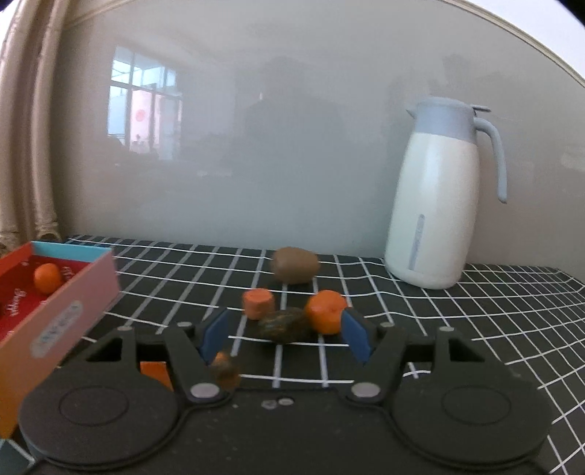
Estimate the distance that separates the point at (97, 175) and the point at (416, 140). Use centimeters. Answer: 58.0
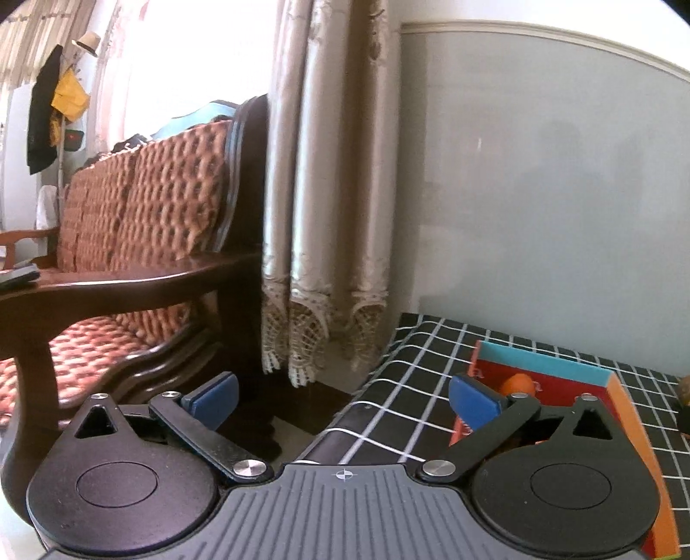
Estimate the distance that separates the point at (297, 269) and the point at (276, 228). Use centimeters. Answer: 7.2
